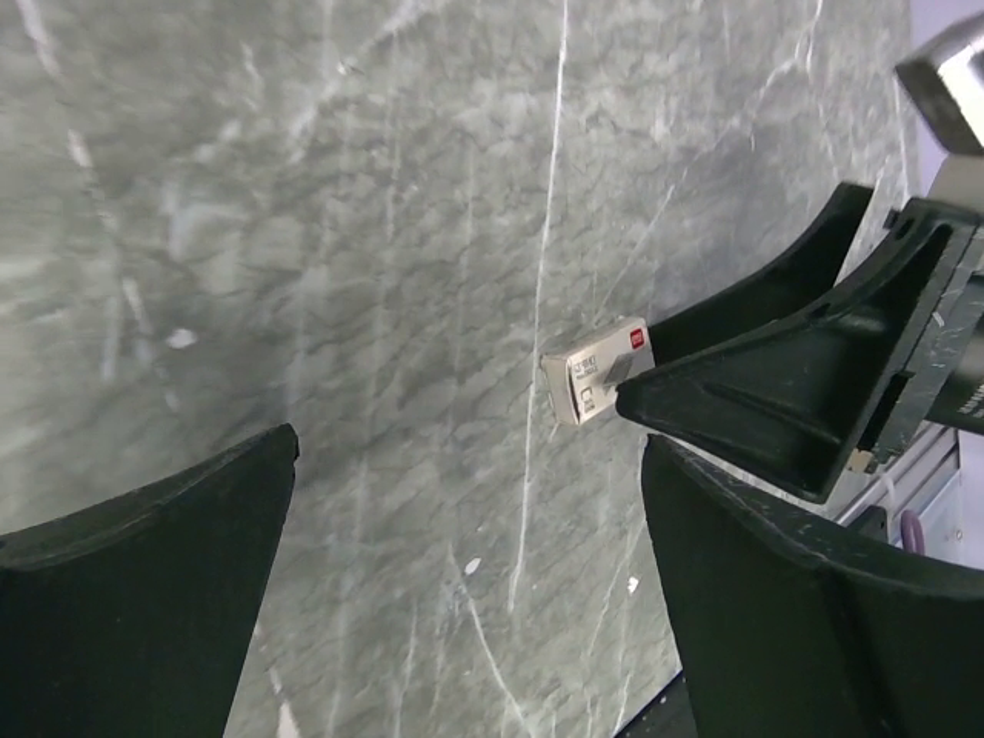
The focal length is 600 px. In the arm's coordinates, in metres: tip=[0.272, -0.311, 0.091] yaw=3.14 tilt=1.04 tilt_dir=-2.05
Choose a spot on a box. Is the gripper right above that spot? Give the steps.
Box: at (586, 375)
Where the gripper would land: (336, 420)
Offset right in the image ≈ 0.105 m
Offset up in the image ≈ 0.015 m
Image right, in the arm's axes = (cos(yaw), sin(yaw)) = (cos(3.14), sin(3.14)) = (-1.000, 0.002)
Image up, in the arm's axes = (-sin(yaw), cos(yaw)) = (-0.002, -1.000)
Move = offset right × image right + offset up × image up = 0.105 × (-1.000, 0.002) + 0.015 × (-0.002, -1.000) = (-0.105, -0.015) m
Target = tip + move = (0.272, -0.311) + (-0.105, -0.015) = (0.167, -0.326) m
Distance to move = √((-0.105)² + (-0.015)²) = 0.106 m
Lined up (within 0.02 m)? 0.106 ≥ 0.02, so no
